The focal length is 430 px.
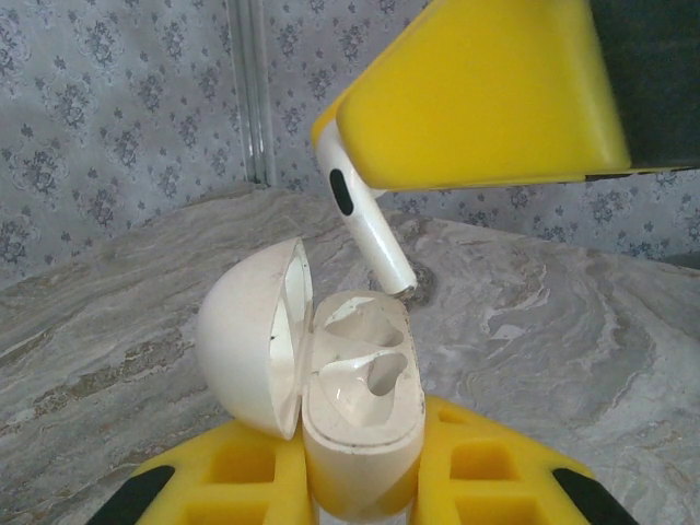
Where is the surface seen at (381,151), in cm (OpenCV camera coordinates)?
(0.4, -1.7, 6.6)

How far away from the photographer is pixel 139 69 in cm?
57.4

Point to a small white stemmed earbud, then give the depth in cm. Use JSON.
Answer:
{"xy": [366, 224], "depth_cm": 7.1}

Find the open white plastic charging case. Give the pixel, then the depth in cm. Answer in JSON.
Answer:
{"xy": [361, 410], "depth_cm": 6.8}

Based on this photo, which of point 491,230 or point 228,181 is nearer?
point 491,230

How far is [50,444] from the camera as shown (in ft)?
0.957

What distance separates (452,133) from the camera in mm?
62

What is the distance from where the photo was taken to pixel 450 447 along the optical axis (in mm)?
68

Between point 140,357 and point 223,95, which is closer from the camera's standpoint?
point 140,357

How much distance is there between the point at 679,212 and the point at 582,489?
0.651m

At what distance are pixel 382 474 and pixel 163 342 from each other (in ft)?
1.213

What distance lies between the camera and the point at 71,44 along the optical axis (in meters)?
0.492

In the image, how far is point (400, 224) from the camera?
0.612m

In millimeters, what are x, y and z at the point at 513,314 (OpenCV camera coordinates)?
(159, 51, 430)

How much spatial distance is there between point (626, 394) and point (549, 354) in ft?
0.209

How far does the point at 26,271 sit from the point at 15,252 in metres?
0.027

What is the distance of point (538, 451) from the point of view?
6.6 cm

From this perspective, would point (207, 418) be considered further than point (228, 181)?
No

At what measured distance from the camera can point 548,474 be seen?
0.060 m
